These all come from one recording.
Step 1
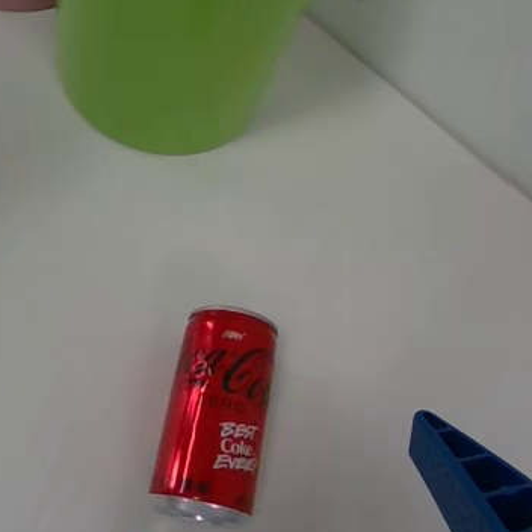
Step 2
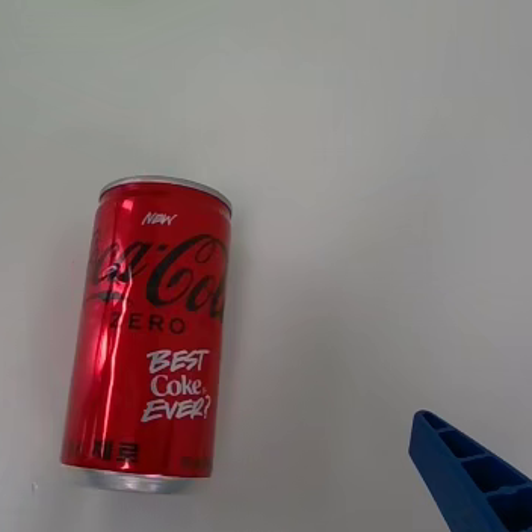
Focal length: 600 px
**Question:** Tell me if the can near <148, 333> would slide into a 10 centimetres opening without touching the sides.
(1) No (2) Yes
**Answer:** 2

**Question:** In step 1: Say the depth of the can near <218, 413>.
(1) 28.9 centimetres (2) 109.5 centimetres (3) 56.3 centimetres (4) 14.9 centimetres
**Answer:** 1

